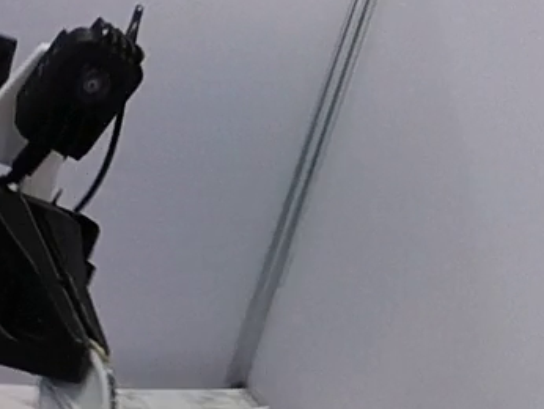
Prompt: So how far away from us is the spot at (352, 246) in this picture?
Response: 83.5 cm.

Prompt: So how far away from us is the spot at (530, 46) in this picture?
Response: 63.0 cm.

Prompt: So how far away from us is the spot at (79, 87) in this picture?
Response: 20.0 cm.

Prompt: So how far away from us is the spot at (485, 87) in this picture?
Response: 68.0 cm.

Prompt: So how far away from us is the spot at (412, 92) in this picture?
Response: 79.1 cm.

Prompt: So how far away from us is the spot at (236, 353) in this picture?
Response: 99.9 cm.

